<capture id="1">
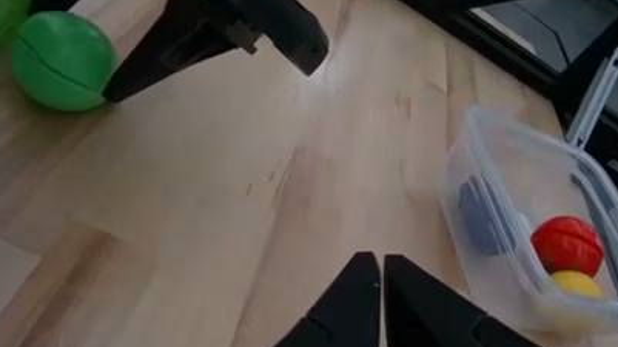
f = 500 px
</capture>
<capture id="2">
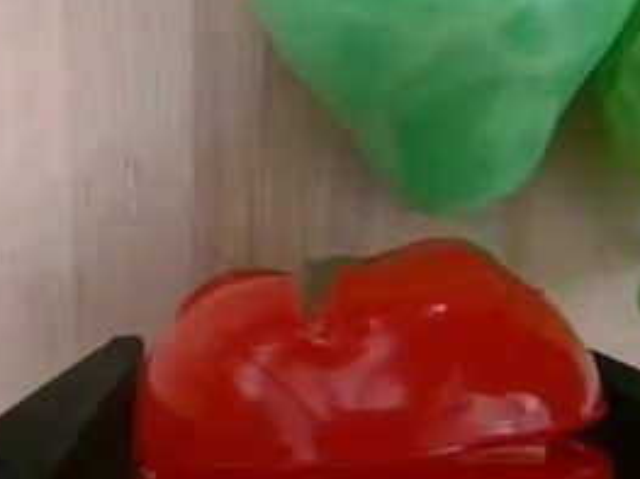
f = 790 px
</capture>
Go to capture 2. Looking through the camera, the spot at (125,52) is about 12.3 cm away.
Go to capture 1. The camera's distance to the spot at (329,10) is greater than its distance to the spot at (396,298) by 44.8 cm.
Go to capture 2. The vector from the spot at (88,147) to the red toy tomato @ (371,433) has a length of 7.0 cm.
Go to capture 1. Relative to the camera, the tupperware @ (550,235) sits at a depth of 37.4 cm.
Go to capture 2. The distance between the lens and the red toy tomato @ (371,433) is 7.7 cm.
